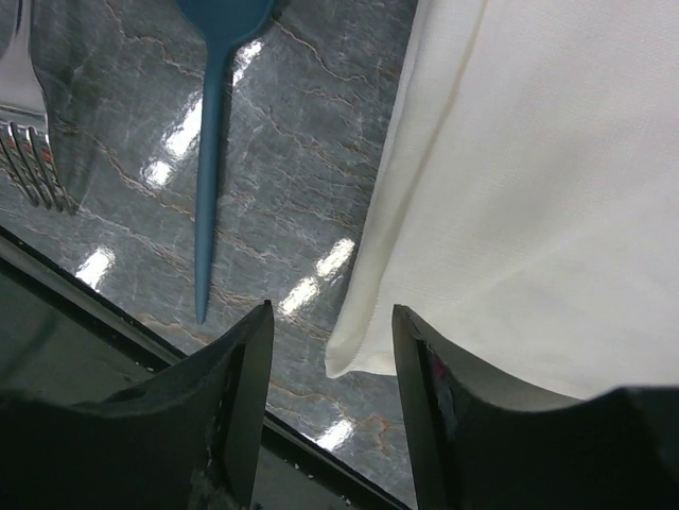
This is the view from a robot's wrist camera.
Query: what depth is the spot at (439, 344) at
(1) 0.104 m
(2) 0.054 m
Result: 1
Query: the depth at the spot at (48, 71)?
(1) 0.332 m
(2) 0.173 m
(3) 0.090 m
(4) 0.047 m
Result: 2
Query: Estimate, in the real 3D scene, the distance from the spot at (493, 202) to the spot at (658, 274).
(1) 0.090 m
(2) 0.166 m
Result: 1
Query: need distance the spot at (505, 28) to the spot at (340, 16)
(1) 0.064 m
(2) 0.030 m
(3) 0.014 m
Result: 1
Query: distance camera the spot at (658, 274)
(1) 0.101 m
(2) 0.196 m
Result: 2
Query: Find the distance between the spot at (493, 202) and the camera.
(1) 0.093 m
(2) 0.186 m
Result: 2
